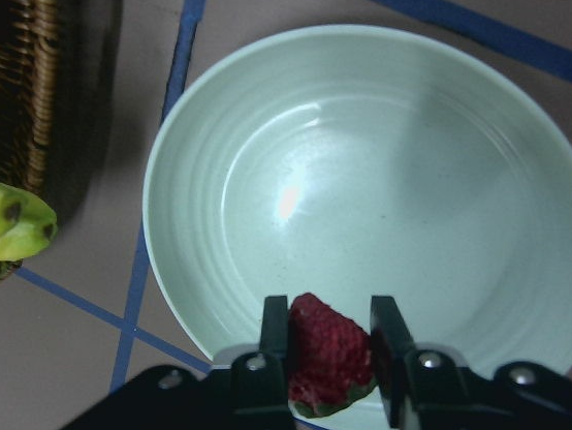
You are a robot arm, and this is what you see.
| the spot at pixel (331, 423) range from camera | 0.254 m |
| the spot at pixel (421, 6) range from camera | 0.177 m |
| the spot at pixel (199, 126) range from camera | 0.208 m |
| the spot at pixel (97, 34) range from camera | 0.226 m |
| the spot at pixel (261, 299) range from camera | 0.254 m |
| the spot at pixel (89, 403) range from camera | 0.365 m |
